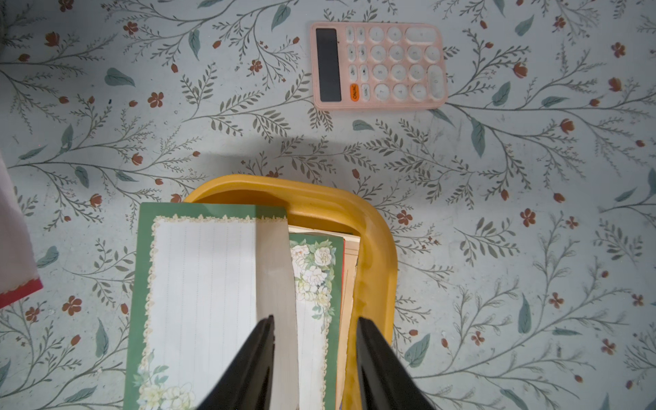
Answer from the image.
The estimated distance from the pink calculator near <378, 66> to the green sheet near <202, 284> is 243 mm.
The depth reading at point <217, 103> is 242 mm.
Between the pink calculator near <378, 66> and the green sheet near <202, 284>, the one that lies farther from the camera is the pink calculator.
